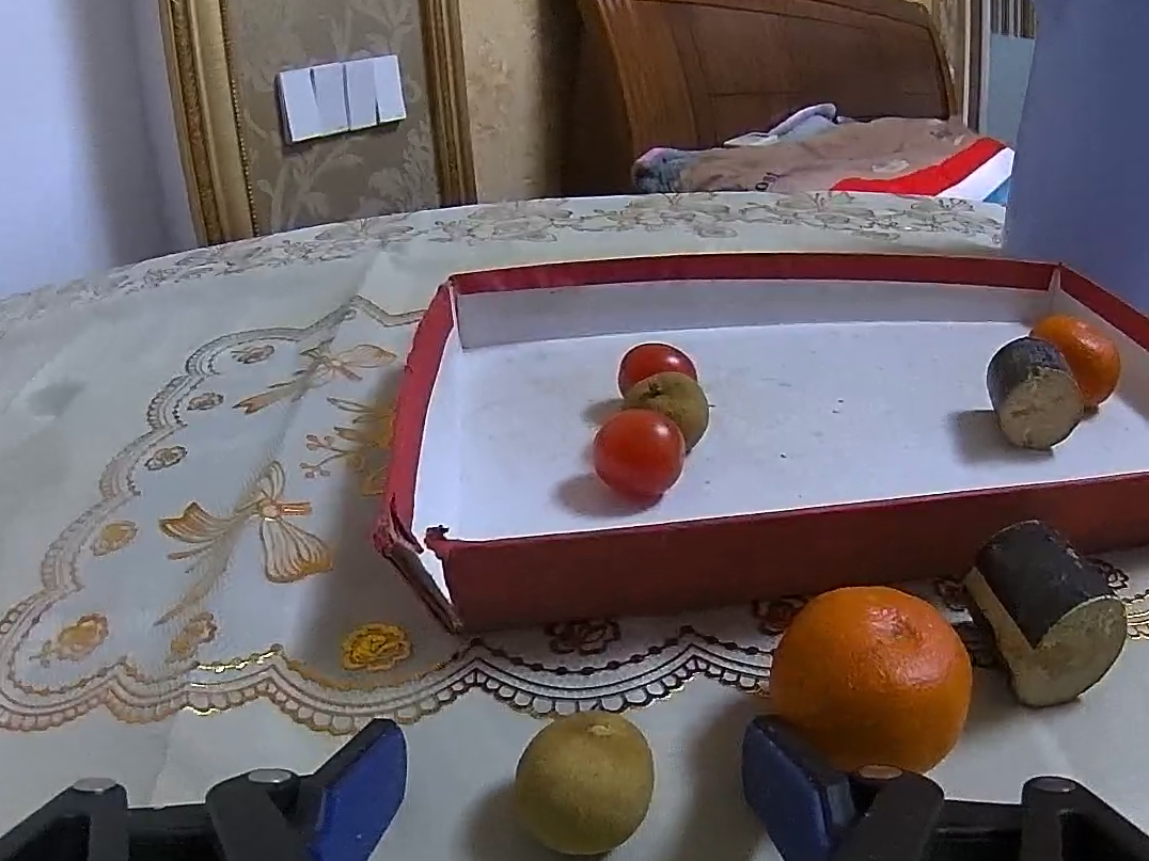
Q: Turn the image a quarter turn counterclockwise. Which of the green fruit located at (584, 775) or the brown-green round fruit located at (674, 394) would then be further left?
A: The brown-green round fruit.
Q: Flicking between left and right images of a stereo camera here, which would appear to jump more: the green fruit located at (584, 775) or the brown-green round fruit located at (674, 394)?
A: The green fruit.
